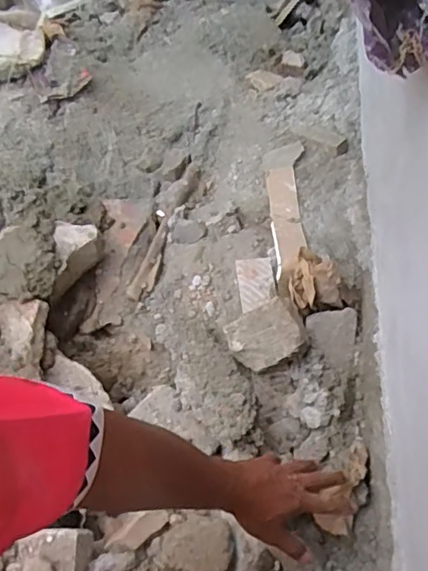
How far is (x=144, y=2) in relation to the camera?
1261 mm

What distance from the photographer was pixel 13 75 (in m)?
1.173

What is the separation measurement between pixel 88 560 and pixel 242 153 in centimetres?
73.7

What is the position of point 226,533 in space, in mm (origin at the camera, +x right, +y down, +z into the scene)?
(17, 317, 691)

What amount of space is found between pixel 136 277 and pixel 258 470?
47.0 cm

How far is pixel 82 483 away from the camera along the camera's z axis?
36.3 cm

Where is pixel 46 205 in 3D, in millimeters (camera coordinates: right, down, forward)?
(-290, -135, 1040)

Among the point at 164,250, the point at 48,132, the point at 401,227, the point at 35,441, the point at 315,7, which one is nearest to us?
the point at 35,441

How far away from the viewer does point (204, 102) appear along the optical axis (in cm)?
114.3

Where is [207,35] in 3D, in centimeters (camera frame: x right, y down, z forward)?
(-0.7, -51.4, 122.5)

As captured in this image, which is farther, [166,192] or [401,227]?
[166,192]

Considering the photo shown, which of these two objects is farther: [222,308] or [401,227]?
[222,308]

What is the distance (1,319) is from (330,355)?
0.491 m

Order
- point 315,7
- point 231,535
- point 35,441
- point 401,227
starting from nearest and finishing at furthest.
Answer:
point 35,441
point 401,227
point 231,535
point 315,7

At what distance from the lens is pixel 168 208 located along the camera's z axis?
3.485 ft

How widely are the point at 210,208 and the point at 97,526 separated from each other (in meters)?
0.576

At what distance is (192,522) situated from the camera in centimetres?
71.6

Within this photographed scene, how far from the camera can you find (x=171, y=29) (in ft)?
4.172

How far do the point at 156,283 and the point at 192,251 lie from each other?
83 millimetres

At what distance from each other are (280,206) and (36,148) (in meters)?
0.478

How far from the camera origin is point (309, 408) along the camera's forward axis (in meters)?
0.801

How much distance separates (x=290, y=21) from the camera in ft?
4.182

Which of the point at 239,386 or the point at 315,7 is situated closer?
the point at 239,386
